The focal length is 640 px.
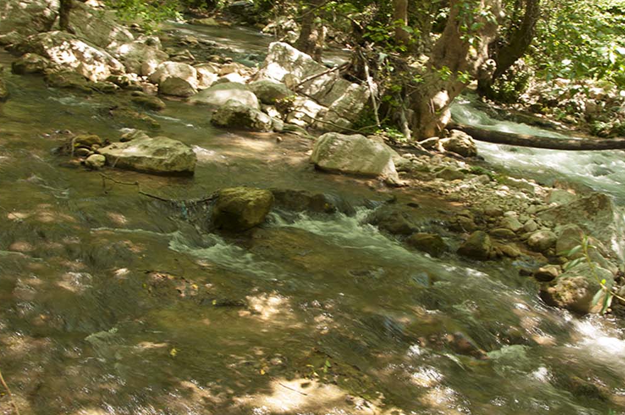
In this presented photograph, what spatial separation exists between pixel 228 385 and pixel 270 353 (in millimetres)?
472

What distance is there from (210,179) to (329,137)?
2.02 m

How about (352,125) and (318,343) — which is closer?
(318,343)

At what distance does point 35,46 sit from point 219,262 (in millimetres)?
7496

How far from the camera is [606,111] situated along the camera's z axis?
13.9 metres

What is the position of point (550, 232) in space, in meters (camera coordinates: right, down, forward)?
(2.76, 0.30, 7.18)

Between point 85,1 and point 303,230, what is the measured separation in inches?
365

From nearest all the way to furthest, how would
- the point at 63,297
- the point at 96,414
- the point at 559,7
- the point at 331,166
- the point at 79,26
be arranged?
1. the point at 96,414
2. the point at 63,297
3. the point at 331,166
4. the point at 559,7
5. the point at 79,26

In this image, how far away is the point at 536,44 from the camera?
14250mm

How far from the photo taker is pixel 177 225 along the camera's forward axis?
601 cm

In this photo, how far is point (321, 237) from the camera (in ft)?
21.2

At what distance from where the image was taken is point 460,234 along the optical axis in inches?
281

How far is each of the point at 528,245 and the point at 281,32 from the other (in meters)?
10.7

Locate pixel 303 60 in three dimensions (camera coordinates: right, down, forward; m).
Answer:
(-0.16, -2.96, 12.73)

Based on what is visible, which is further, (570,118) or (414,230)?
(570,118)

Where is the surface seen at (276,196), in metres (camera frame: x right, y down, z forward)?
(-0.38, -0.13, 7.03)

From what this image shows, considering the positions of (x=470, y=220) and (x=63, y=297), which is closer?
(x=63, y=297)

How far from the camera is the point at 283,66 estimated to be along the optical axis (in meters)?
12.5

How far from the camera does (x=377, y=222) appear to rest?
702 cm

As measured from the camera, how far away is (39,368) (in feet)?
12.1

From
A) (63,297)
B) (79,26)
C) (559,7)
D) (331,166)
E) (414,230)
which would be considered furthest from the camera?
(79,26)

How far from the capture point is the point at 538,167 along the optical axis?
35.0 feet

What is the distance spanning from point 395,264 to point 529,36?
34.8 ft
